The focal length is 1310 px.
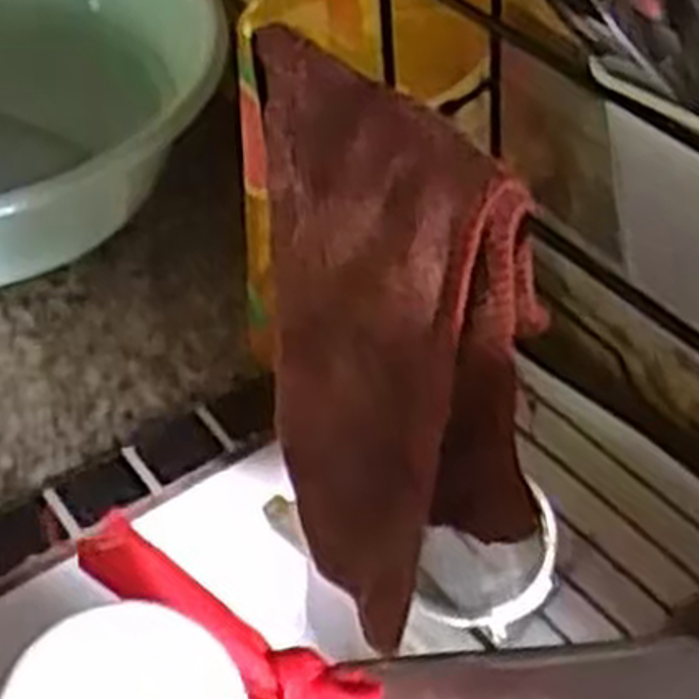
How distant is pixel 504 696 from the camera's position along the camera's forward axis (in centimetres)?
23.5

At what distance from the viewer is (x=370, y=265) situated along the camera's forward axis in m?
0.387

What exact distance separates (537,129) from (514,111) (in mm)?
16

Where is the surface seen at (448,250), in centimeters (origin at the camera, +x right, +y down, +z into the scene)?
(2.7, -2.8, 36.0)

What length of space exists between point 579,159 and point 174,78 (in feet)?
0.961

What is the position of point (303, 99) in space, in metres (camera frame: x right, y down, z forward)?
(-0.014, -0.075, 0.385)

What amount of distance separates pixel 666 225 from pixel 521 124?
0.551 feet

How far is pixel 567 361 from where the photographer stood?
0.608m

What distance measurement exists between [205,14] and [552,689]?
0.578 m

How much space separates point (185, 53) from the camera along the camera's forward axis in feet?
2.452

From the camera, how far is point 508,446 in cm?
40.8

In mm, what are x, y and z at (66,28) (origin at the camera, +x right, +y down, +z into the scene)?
(-173, -195, 783)

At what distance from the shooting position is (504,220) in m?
0.342

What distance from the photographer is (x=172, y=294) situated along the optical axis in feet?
2.354

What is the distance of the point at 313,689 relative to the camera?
21.7 cm

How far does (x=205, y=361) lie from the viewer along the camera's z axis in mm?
682

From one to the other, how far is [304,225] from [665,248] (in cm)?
11.3
